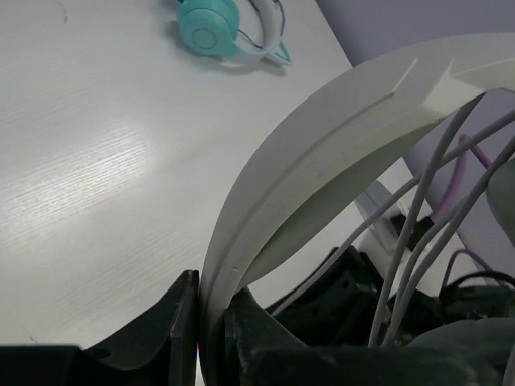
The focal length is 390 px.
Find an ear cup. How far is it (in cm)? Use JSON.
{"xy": [207, 13], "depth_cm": 50.0}
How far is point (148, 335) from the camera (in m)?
0.085
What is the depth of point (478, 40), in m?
0.085
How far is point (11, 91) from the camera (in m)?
0.434
